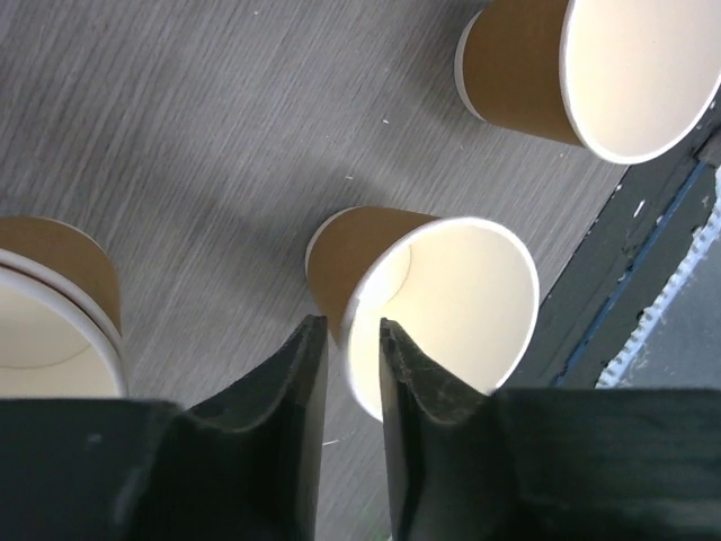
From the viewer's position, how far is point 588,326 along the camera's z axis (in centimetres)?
34.1

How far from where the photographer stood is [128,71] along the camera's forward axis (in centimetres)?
18.3

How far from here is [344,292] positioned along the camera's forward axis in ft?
0.52

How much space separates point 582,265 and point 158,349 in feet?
0.93

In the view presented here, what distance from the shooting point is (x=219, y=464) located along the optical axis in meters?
0.05

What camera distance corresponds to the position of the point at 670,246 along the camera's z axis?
0.34m

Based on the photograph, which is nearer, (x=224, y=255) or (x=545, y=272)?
(x=224, y=255)

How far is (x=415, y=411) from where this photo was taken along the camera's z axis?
2.88 inches

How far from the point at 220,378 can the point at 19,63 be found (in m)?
0.17

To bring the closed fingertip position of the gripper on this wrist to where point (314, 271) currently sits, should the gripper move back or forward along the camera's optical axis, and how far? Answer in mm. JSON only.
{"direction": "forward", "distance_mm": 61}

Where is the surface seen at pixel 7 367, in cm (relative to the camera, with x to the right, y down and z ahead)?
(-14.8, 4.0, 18.2)

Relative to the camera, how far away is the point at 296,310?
9.70 inches

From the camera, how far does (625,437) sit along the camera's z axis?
0.03 metres

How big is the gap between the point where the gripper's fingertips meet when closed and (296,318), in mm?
104

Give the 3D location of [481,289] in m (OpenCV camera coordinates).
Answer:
(0.054, 0.007, 0.201)

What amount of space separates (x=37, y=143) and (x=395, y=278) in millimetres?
172

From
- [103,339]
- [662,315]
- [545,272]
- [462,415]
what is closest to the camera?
[462,415]

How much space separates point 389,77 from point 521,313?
13.4 cm

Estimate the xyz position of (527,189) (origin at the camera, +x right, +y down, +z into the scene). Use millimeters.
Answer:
(105, -52, 279)

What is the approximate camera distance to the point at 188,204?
0.684 feet

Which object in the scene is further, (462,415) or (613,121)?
(613,121)

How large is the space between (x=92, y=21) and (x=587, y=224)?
30.4 centimetres

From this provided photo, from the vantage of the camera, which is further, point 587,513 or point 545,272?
point 545,272

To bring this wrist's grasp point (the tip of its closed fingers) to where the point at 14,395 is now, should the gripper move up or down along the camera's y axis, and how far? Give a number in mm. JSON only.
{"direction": "down", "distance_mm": 30}

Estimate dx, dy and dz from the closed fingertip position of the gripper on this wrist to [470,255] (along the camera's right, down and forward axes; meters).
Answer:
(0.052, -0.026, 0.048)

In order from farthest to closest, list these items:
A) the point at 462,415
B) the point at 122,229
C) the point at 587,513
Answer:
the point at 122,229 > the point at 462,415 > the point at 587,513

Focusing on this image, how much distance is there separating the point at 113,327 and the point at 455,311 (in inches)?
5.68
